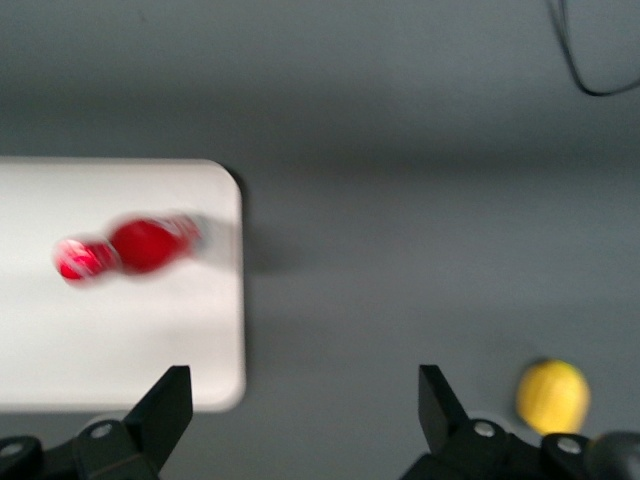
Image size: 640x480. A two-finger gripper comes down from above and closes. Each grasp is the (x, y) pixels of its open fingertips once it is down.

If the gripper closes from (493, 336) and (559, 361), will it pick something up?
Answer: No

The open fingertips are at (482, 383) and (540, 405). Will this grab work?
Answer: No

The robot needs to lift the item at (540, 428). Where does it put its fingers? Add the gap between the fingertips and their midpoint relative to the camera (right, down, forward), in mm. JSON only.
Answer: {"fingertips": [[518, 370], [585, 390]], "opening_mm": 81, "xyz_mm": [250, 154, 419]}

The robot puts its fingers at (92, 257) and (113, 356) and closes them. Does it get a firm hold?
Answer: No

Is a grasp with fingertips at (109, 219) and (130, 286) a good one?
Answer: Yes

